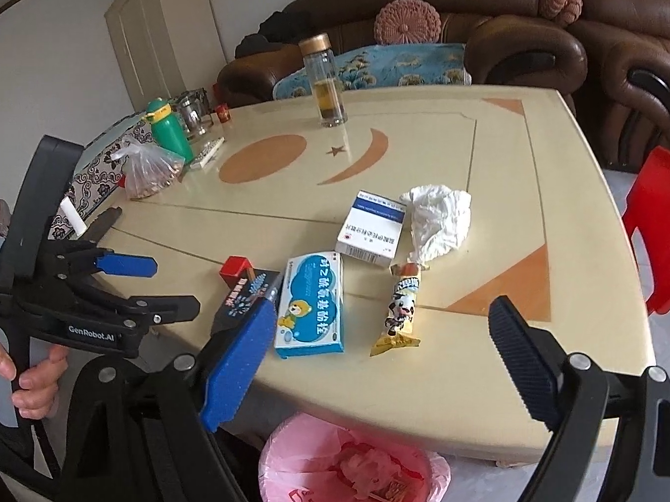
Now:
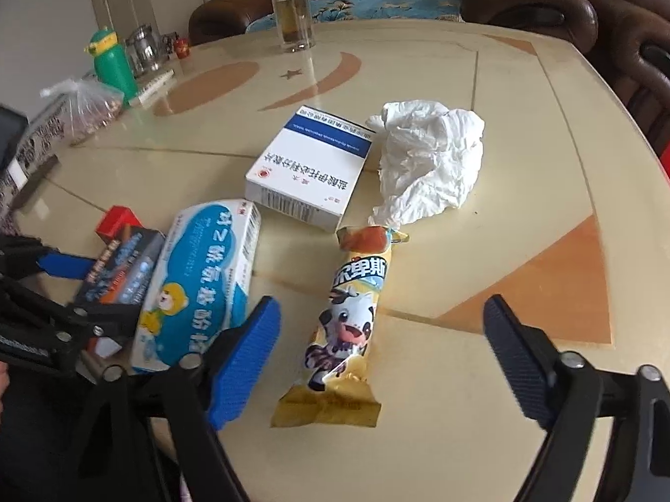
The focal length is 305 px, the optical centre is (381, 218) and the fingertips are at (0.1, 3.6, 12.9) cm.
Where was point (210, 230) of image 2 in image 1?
[316, 270]
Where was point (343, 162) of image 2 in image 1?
[390, 227]
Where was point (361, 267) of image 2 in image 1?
[407, 282]
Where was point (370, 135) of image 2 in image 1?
[403, 207]
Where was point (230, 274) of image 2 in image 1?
[335, 292]
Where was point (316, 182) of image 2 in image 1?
[377, 240]
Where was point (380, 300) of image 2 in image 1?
[417, 298]
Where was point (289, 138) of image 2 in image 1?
[357, 214]
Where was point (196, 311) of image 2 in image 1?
[318, 312]
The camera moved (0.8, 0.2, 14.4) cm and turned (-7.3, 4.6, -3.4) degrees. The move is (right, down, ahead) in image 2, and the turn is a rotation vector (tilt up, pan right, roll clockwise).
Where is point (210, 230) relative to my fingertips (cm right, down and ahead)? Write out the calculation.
Match in image 1: (316, 270)
Lens distortion: too large to triangulate
Estimated depth ≈ 15.8 cm
Right of the camera ≈ -10.0 cm
Down from the camera ≈ 0.7 cm
From the fingertips = (right, down, depth) − fingertips = (-10.0, 0.7, 15.8) − (0.1, 3.6, 12.9) = (-10.1, -2.9, 2.9) cm
Between the fingers? no
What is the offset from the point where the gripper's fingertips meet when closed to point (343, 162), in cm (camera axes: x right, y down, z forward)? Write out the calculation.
Match in image 1: (390, 227)
Lens distortion: small
Corrected for the turn = (390, 227) rotated by (7.3, -4.6, 3.4) degrees = (366, 188)
Disparity in y = 188 − 162 = 26 px
Pixels from centre = 188 − 218 = -30 px
Depth = (focal length × move down − pixels from centre × move ahead) / disparity = (305 × 0.2 − (-30) × 14.4) / 26 = (61 − (-432)) / 26 = 493 / 26 = 19.0 cm
Right of the camera = (x − centre x) × depth / focal length = (343 − 381) × 19.0 / 305 = -2.4 cm
Down from the camera = (y − centre y) × depth / focal length = (162 − 218) × 19.0 / 305 = -3.5 cm
From the fingertips = (right, down, depth) − fingertips = (-2.4, -3.5, 19.0) − (0.1, 3.6, 12.9) = (-2.5, -7.1, 6.1) cm
Between the fingers? no
